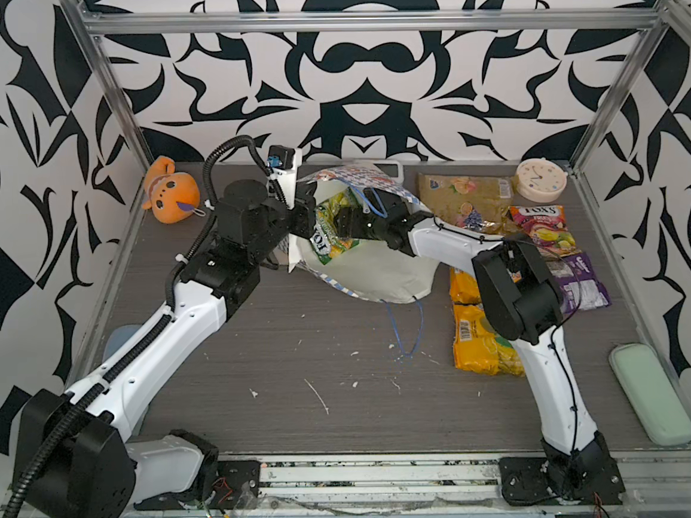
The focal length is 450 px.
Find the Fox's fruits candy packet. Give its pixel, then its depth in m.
(546, 224), 1.071 m
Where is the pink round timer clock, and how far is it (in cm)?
(543, 180), 116.9 cm
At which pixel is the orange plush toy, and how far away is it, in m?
(173, 190), 1.058 m
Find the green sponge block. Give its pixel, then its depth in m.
(662, 413), 0.793 m
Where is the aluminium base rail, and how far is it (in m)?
(667, 482), 0.776 m
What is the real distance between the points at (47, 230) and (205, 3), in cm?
55.5
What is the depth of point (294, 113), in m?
1.153
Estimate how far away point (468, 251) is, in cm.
66.0
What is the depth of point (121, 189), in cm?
114.0
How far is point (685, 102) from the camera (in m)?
0.903
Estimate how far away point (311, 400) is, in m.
0.850
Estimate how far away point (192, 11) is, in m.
0.954
